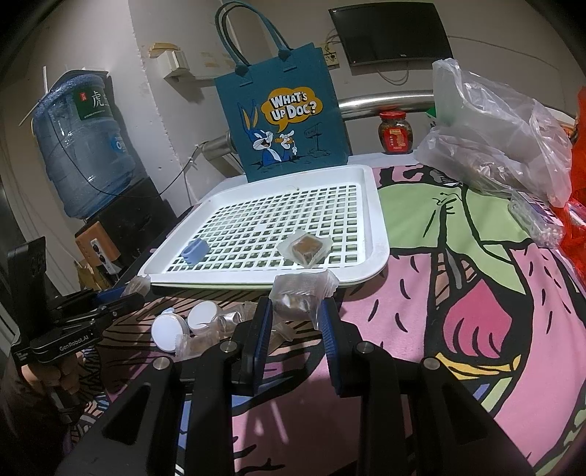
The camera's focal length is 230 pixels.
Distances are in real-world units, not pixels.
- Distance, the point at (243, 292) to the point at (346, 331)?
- 15.7 cm.
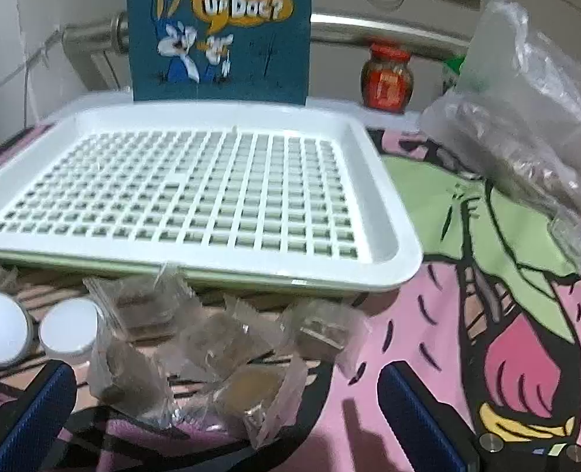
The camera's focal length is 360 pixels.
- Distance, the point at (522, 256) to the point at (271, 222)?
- 20.5 cm.
